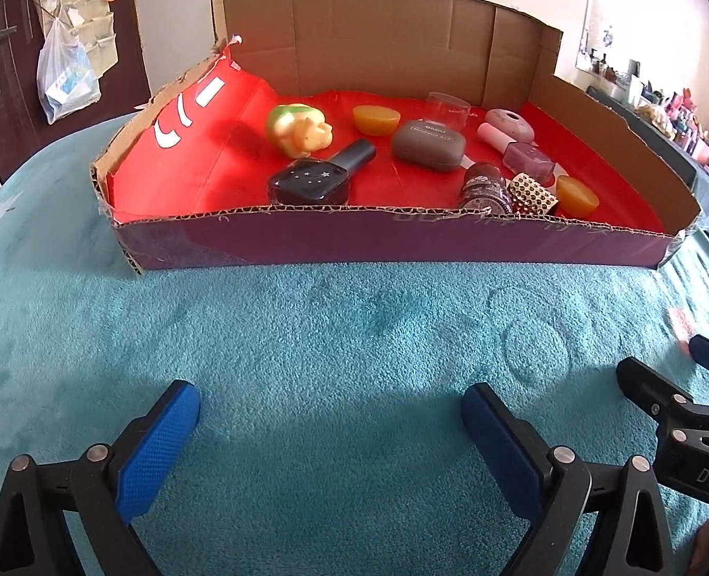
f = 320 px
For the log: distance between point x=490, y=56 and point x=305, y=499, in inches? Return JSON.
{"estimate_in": 16.1}
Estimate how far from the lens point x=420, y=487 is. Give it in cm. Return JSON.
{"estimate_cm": 8.8}
